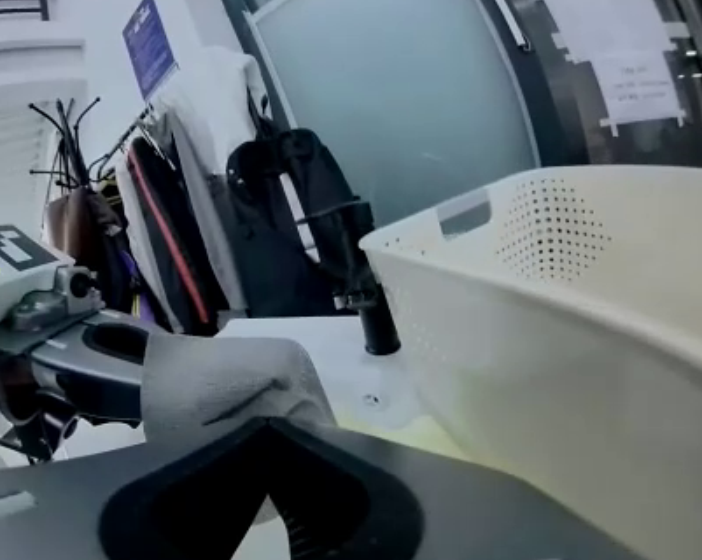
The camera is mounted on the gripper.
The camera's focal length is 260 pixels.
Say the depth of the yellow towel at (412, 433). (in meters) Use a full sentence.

In this image, the depth of the yellow towel at (412, 433) is roughly 0.260 meters.

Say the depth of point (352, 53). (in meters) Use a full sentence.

In this image, the depth of point (352, 53) is roughly 0.898 meters.

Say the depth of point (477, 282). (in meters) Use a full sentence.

In this image, the depth of point (477, 282) is roughly 0.116 meters.

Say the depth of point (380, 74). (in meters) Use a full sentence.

In this image, the depth of point (380, 74) is roughly 0.910 meters.

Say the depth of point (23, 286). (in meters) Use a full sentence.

In this image, the depth of point (23, 286) is roughly 0.075 meters.

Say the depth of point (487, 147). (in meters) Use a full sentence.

In this image, the depth of point (487, 147) is roughly 0.913 meters.

